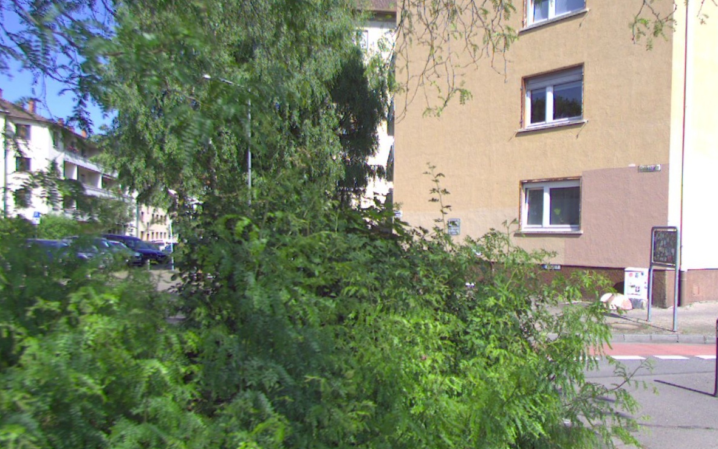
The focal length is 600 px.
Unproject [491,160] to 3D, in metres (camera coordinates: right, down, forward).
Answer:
(3.92, -1.81, 17.74)

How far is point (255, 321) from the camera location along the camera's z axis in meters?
3.76

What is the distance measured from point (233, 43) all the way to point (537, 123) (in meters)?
16.1

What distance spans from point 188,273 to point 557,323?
914 cm

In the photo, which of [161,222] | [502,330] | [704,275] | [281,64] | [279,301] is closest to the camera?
[161,222]

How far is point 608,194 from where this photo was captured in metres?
14.8

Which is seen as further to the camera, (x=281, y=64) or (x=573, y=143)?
(x=573, y=143)

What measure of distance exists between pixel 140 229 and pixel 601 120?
1486cm

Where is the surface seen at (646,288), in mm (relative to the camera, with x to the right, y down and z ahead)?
(6649, 1423, 13681)

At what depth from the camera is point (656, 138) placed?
13.9 meters

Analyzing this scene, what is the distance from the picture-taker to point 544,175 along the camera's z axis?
16296 millimetres

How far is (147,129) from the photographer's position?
25562 mm

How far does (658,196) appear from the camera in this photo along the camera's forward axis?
45.4 ft

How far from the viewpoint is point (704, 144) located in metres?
14.8

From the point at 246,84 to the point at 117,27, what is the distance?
0.60 meters

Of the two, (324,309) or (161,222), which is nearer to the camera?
(161,222)

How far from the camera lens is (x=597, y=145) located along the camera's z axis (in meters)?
15.1

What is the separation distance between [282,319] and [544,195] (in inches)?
547

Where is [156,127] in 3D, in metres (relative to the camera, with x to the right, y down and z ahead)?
(-8.43, -3.86, 25.70)

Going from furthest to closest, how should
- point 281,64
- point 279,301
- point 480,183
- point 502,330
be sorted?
1. point 480,183
2. point 502,330
3. point 279,301
4. point 281,64

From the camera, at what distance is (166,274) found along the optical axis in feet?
7.00

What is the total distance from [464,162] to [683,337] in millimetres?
9318

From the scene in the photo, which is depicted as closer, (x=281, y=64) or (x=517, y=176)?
(x=281, y=64)
